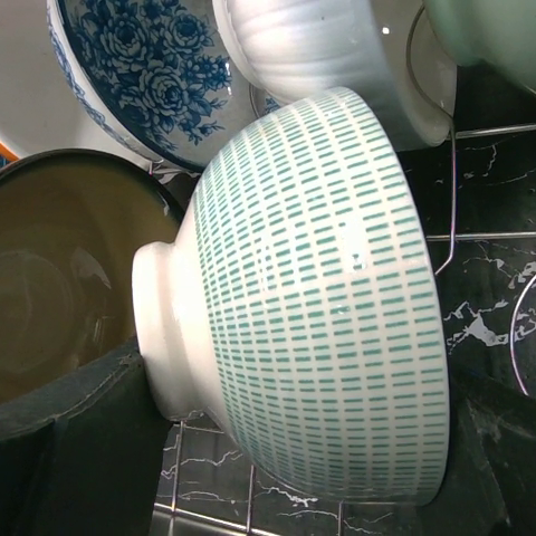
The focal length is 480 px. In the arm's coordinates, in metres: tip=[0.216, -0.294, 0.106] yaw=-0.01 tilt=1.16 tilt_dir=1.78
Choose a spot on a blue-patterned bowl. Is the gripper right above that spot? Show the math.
Blue-patterned bowl: at (161, 89)
Going straight down, the gripper lands at: (285, 329)
Offset right in the picture: about -0.079 m
Offset up in the picture: about 0.121 m
Picture right, in the arm's axes = (cos(yaw), sin(yaw)) = (cos(-0.01), sin(-0.01)) = (1.000, -0.010)
Picture up, in the arm's axes = (-sin(yaw), cos(yaw)) = (0.010, 1.000)
Move = offset right * picture right + offset up * picture up = -0.079 * (1.000, -0.010) + 0.121 * (0.010, 1.000) = (-0.078, 0.122) m
Goal = tip + move = (0.216, -0.294) + (-0.078, 0.122) = (0.138, -0.172) m
Distance to move = sqrt((-0.078)^2 + 0.122^2) = 0.145 m
Lined up (within 0.02 m)? 0.145 >= 0.02, so no
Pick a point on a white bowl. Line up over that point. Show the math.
White bowl: at (306, 45)
Going straight down, the gripper lands at: (285, 329)
Offset right in the picture: about 0.022 m
Offset up in the picture: about 0.071 m
Picture right, in the arm's axes = (cos(yaw), sin(yaw)) = (cos(-0.01), sin(-0.01)) = (1.000, -0.010)
Picture up, in the arm's axes = (-sin(yaw), cos(yaw)) = (0.010, 1.000)
Move = offset right * picture right + offset up * picture up = 0.022 * (1.000, -0.010) + 0.071 * (0.010, 1.000) = (0.023, 0.071) m
Goal = tip + move = (0.216, -0.294) + (0.023, 0.071) = (0.239, -0.223) m
Distance to move = sqrt(0.023^2 + 0.071^2) = 0.075 m
Lined up already (within 0.02 m)? 0.075 >= 0.02, so no
